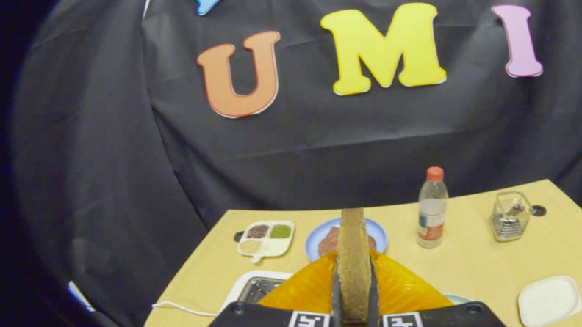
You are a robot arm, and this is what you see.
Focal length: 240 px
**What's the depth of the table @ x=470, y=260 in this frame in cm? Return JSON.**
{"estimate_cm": 36.5}

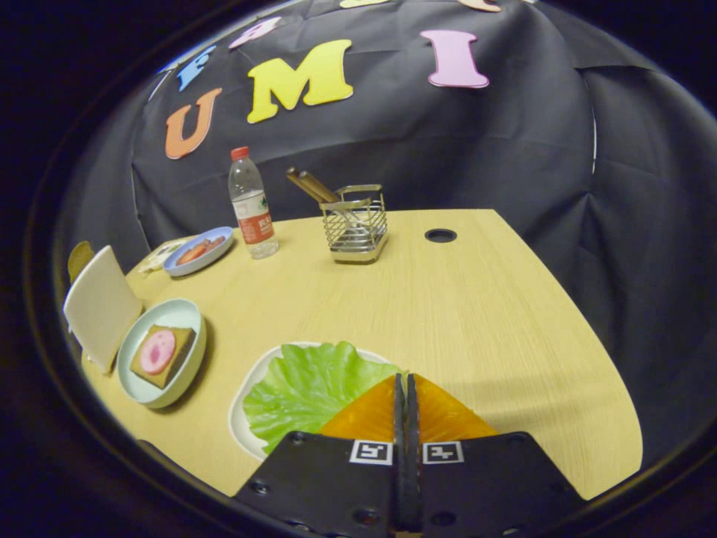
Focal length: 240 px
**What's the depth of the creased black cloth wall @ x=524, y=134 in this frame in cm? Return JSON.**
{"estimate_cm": 44.8}

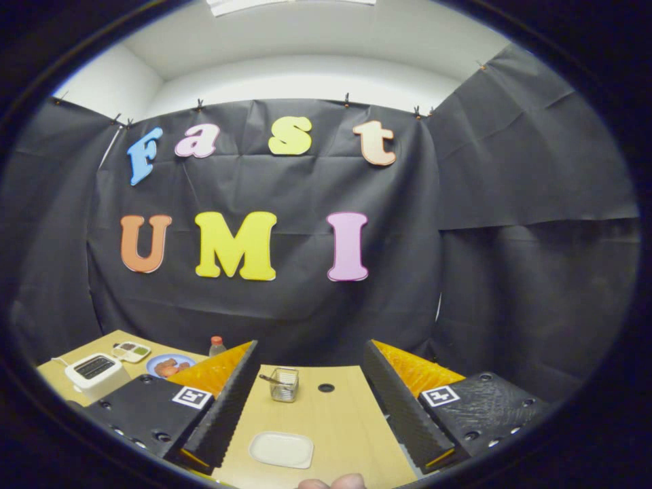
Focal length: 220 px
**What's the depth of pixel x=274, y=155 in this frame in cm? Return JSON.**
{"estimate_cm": 87.3}

